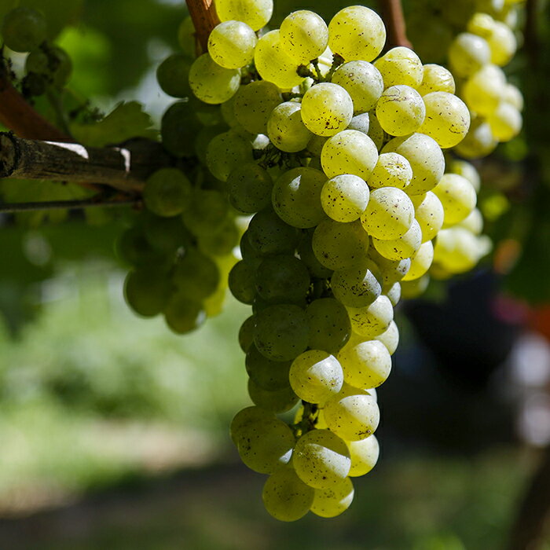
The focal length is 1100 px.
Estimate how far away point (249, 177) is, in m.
0.284
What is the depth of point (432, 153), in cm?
27.8
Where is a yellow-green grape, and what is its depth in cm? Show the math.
Position in the image: (419, 160)
Endpoints: (406, 136), (434, 186)
Apparent size = sqrt((434 - 406)**2 + (186 - 136)**2) = 57 px
Physical size ~ 1.5 cm
Depth = focal length * physical size / apparent size = 1100 * 1.5 / 57 = 28.9 cm
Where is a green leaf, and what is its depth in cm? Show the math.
Position in the image: (116, 126)
Endpoints: (75, 137), (150, 118)
Apparent size = sqrt((150 - 75)**2 + (137 - 118)**2) = 77 px
Physical size ~ 2.5 cm
Depth = focal length * physical size / apparent size = 1100 * 2.5 / 77 = 35.7 cm
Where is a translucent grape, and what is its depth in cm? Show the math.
Position in the image: (321, 459)
Endpoints: (305, 434), (337, 484)
Apparent size = sqrt((337 - 305)**2 + (484 - 434)**2) = 59 px
Physical size ~ 1.5 cm
Depth = focal length * physical size / apparent size = 1100 * 1.5 / 59 = 28.0 cm
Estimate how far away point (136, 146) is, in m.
0.336
